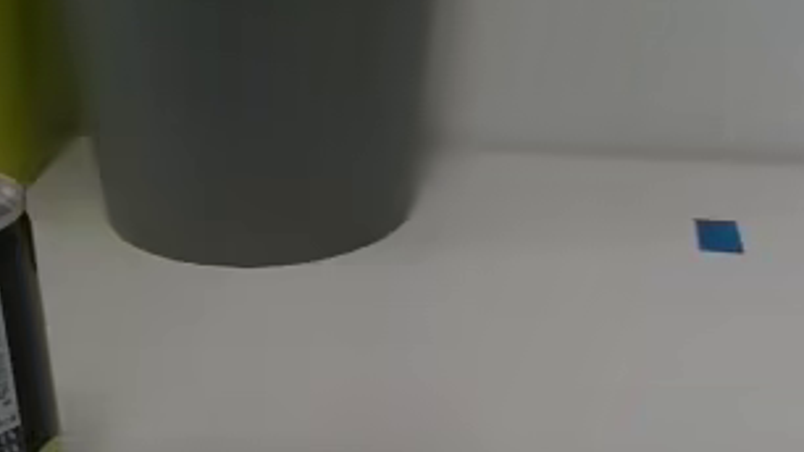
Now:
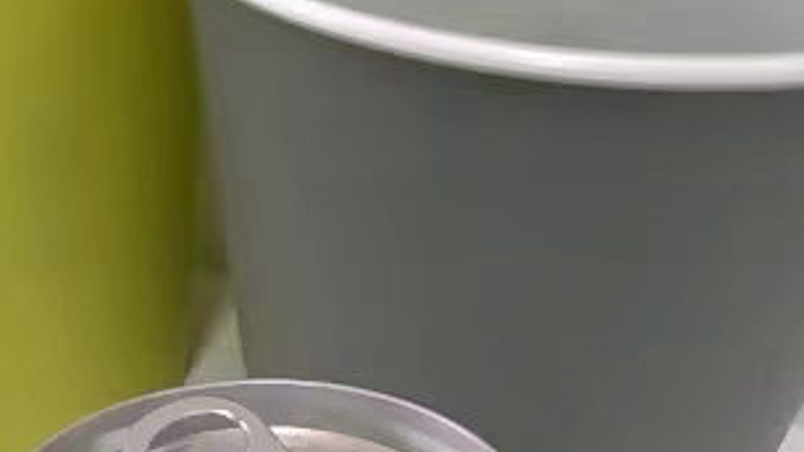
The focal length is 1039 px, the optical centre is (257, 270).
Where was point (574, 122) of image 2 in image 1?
out of view
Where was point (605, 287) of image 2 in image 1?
out of view
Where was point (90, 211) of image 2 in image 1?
out of view
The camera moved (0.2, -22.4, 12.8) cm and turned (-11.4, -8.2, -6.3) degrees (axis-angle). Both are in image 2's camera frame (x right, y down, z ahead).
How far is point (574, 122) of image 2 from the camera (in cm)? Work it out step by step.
In image 1: out of view, so can't triangulate
Estimated depth ≈ 18.0 cm
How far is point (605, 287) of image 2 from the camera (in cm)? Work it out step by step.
In image 1: out of view, so can't triangulate
Estimated depth ≈ 21.2 cm
